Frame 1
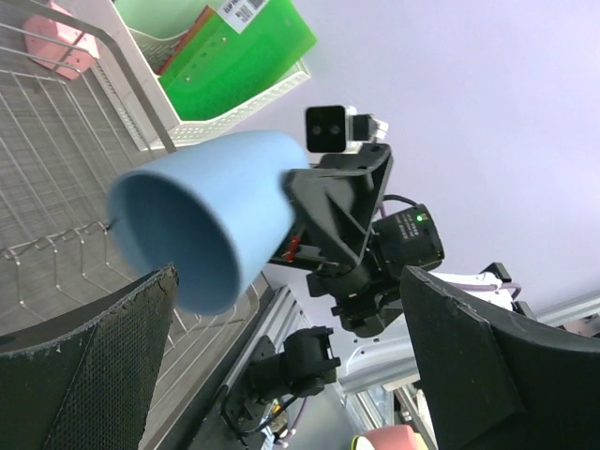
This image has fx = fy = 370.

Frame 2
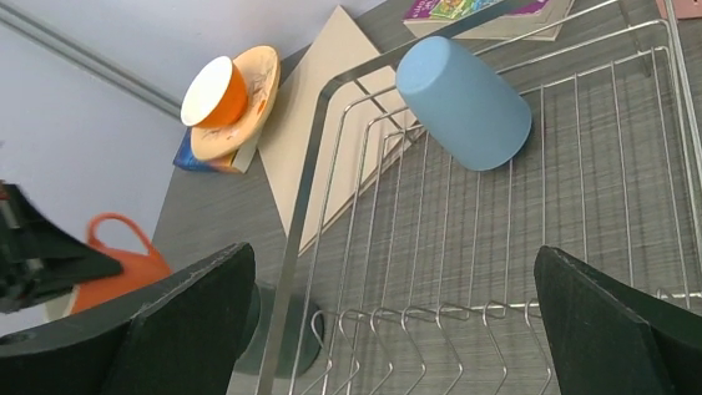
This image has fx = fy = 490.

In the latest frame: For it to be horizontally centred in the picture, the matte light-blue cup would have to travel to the left.
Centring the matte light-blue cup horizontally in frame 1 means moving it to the right.
